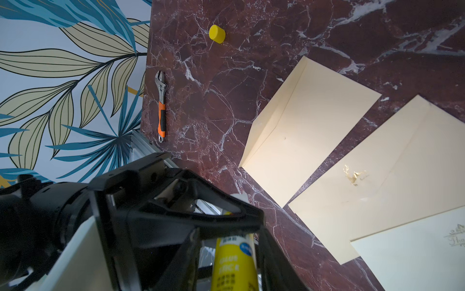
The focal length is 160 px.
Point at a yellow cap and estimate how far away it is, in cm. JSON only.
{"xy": [217, 33], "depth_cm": 32.5}
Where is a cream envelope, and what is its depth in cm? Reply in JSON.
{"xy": [318, 104], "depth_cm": 25.2}
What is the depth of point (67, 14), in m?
0.416
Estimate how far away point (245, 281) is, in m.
0.074
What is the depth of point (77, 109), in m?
0.503
